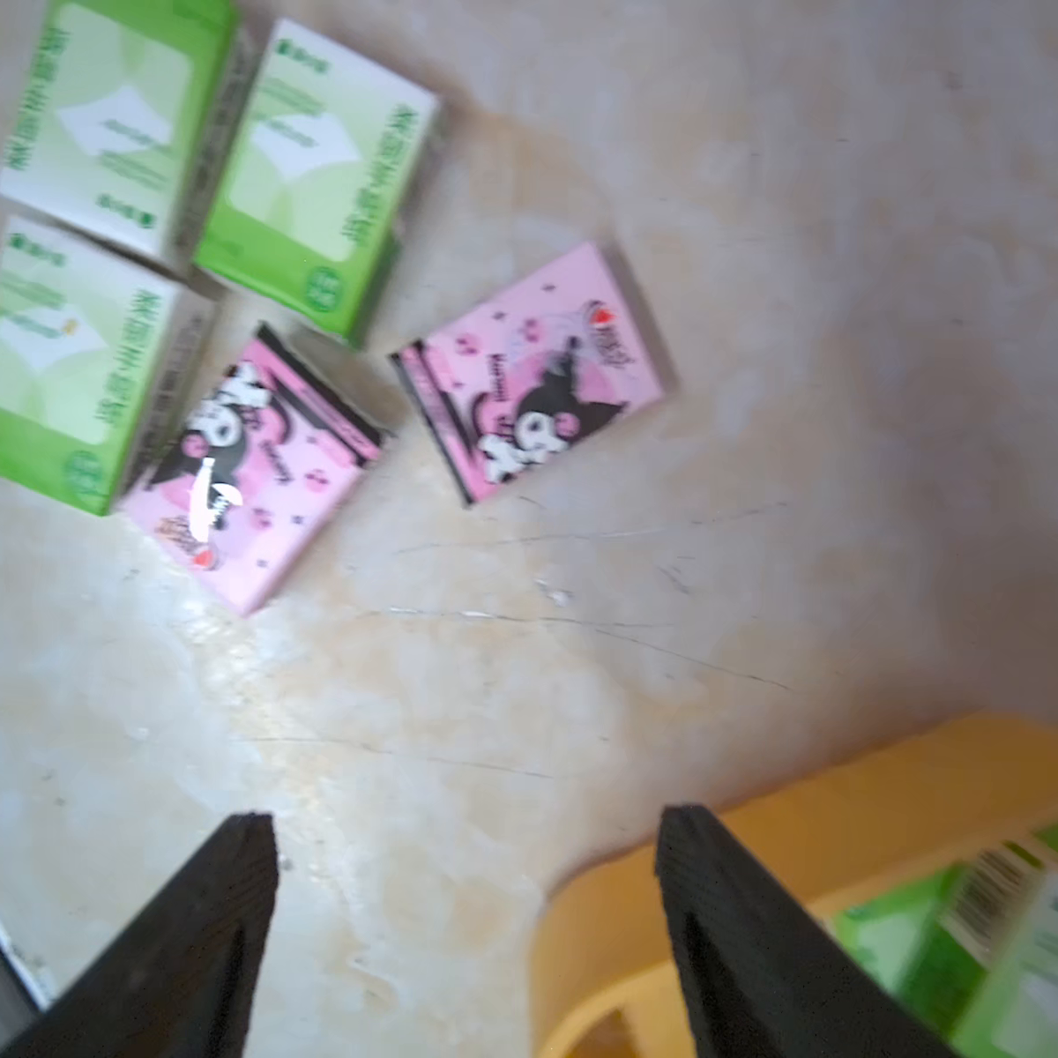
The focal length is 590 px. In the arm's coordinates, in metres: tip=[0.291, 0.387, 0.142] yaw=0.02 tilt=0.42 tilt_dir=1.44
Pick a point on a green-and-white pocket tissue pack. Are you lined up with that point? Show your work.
Green-and-white pocket tissue pack: at (140, 68)
Going straight down, the gripper lands at: (437, 649)
Gap right in the picture ≈ -0.090 m
Gap up in the picture ≈ 0.172 m
Picture right, in the arm's axes = (cos(yaw), sin(yaw)) = (cos(0.02), sin(0.02)) = (1.000, 0.020)
Picture up, in the arm's axes = (-sin(yaw), cos(yaw)) = (-0.020, 1.000)
Move = gap right × picture right + gap up × picture up = -0.090 × (1.000, 0.020) + 0.172 × (-0.020, 1.000) = (-0.093, 0.170) m
Target = tip + move = (0.291, 0.387) + (-0.093, 0.170) = (0.198, 0.557) m
Distance to move = √((-0.093)² + 0.170²) = 0.194 m
Lined up (within 0.02 m)? 0.194 ≥ 0.02, so no
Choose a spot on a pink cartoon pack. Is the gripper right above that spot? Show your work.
Pink cartoon pack: at (517, 380)
Going straight down, the gripper lands at: (437, 649)
Gap right in the picture ≈ 0.024 m
Gap up in the picture ≈ 0.090 m
Picture right, in the arm's axes = (cos(yaw), sin(yaw)) = (cos(0.02), sin(0.02)) = (1.000, 0.020)
Picture up, in the arm's axes = (-sin(yaw), cos(yaw)) = (-0.020, 1.000)
Move = gap right × picture right + gap up × picture up = 0.024 × (1.000, 0.020) + 0.090 × (-0.020, 1.000) = (0.022, 0.090) m
Target = tip + move = (0.291, 0.387) + (0.022, 0.090) = (0.313, 0.477) m
Distance to move = √(0.022² + 0.090²) = 0.093 m
Lined up (within 0.02 m)? 0.093 ≥ 0.02, so no
